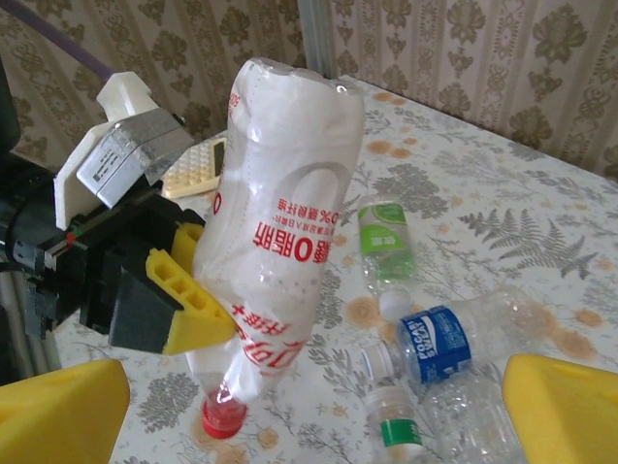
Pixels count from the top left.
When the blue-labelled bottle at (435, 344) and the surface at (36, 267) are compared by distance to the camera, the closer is the surface at (36, 267).
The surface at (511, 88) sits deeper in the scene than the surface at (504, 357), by 8.4 in.
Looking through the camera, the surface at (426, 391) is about 12.7 in away.
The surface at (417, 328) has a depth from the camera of 13.2 in.
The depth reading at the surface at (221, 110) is 32.2 in.
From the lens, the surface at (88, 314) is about 8.2 in away.
